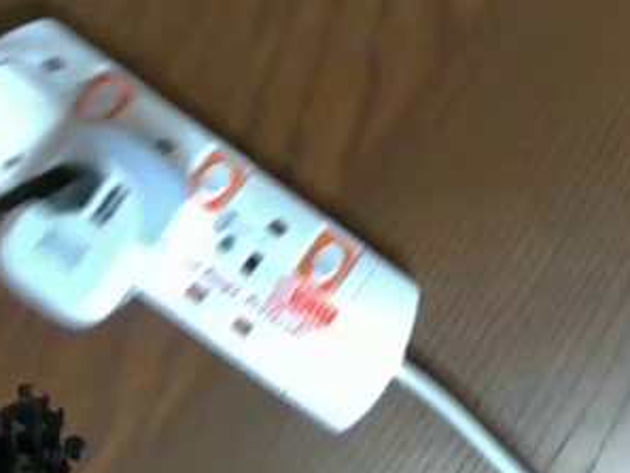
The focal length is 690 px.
- Compute the depth of the point at 501,266 in camera coordinates.
Options: 292 millimeters | 532 millimeters
- 292 millimeters
- What's the depth to the point at 30,71?
Options: 94 millimeters | 467 millimeters | 160 millimeters | 273 millimeters
- 273 millimeters
- Is the camera more than 190 millimeters away from the point at 28,431?
Options: No | Yes
- No
